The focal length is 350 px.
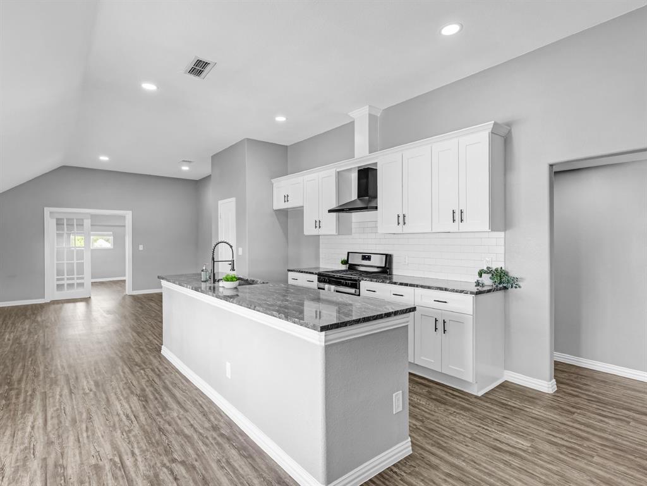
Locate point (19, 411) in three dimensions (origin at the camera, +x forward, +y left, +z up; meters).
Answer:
(2.82, 2.44, -1.35)

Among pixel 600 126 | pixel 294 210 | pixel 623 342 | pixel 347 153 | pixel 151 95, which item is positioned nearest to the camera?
pixel 600 126

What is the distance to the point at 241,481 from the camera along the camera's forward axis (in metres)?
2.00

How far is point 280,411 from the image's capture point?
2.17 meters

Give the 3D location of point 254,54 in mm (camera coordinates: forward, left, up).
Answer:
(3215, 632, 1722)

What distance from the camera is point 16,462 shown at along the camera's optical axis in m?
2.17

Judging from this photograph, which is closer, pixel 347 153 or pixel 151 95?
pixel 151 95

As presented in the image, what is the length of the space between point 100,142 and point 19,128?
209cm

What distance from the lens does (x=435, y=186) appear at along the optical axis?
357 cm

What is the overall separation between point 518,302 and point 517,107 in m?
1.83

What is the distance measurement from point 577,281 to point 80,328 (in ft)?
22.3

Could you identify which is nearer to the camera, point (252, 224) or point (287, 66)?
point (287, 66)

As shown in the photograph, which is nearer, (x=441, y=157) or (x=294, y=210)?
(x=441, y=157)

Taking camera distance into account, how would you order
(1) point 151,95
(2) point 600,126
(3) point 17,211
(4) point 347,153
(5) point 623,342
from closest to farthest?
(2) point 600,126 < (5) point 623,342 < (1) point 151,95 < (4) point 347,153 < (3) point 17,211

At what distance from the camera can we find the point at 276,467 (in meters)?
2.12

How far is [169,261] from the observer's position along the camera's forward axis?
9.30 meters

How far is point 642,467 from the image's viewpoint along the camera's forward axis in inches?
82.0

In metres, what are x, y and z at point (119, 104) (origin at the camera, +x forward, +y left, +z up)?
(4.36, 2.53, 1.72)

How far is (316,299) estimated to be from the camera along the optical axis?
2490mm

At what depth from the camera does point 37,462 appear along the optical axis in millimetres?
2170

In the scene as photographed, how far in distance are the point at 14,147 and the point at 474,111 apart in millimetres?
5706

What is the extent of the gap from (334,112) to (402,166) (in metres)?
1.40

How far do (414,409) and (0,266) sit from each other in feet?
27.8
